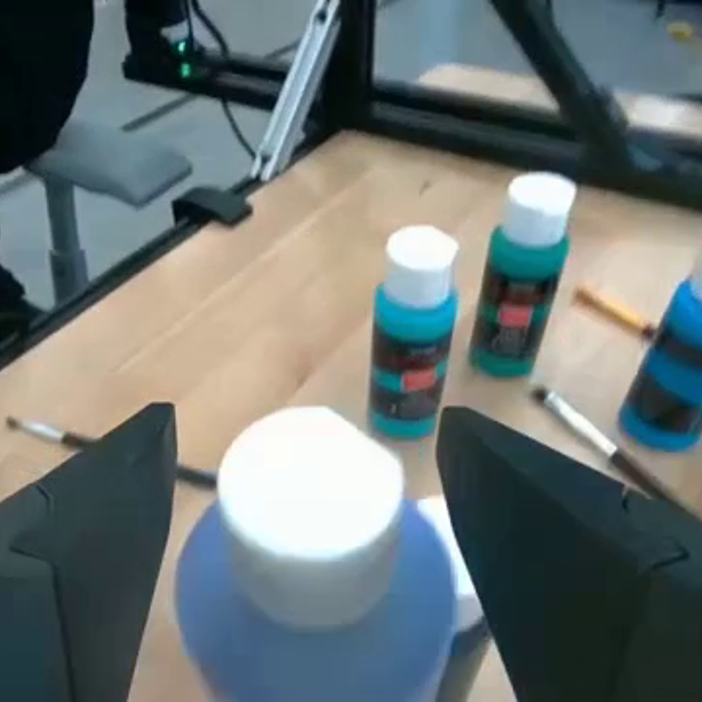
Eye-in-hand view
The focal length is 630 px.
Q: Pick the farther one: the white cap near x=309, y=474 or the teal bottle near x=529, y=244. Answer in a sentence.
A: In terms of distance to the camera, between the white cap near x=309, y=474 and the teal bottle near x=529, y=244 the larger belongs to the teal bottle.
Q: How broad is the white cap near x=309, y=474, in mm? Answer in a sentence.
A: The white cap near x=309, y=474 measures 24 millimetres across.
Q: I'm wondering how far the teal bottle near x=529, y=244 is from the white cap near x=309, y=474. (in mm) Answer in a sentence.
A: Taking depth into account, the white cap near x=309, y=474 and the teal bottle near x=529, y=244 are 222 millimetres apart.
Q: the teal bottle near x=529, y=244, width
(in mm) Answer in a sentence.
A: The width across the teal bottle near x=529, y=244 works out to 32 millimetres.
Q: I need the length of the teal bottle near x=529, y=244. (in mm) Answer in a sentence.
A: The maximum extent of the teal bottle near x=529, y=244 is roughly 101 millimetres.
